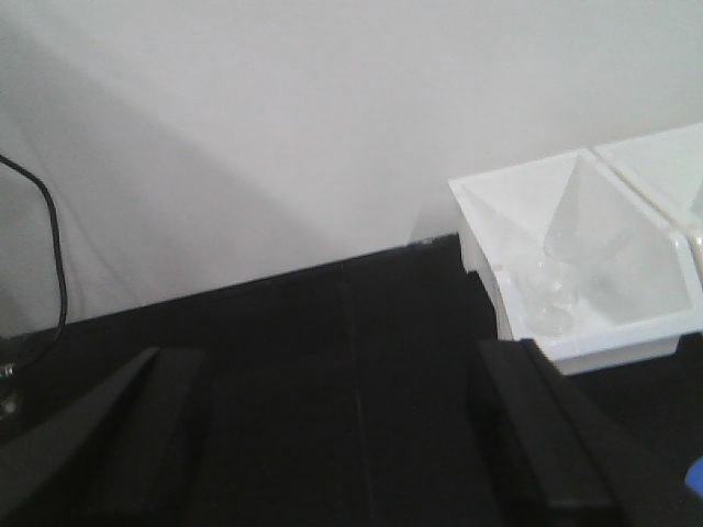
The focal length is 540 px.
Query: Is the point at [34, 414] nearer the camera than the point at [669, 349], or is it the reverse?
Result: point at [669, 349]
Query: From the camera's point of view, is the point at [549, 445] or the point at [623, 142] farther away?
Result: point at [623, 142]
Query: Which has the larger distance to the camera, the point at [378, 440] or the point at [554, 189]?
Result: point at [554, 189]
